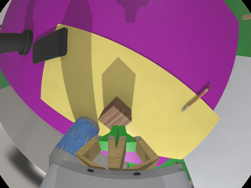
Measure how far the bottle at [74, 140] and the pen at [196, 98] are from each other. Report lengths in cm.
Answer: 27.3 cm
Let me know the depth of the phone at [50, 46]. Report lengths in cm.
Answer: 14.8 cm
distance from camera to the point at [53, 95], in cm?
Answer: 19.9 cm
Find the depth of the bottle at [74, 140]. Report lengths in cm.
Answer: 13.6 cm
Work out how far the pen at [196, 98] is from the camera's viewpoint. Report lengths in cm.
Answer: 17.6 cm
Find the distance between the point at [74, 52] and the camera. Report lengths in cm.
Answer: 16.2 cm
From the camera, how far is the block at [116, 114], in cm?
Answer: 15.3 cm
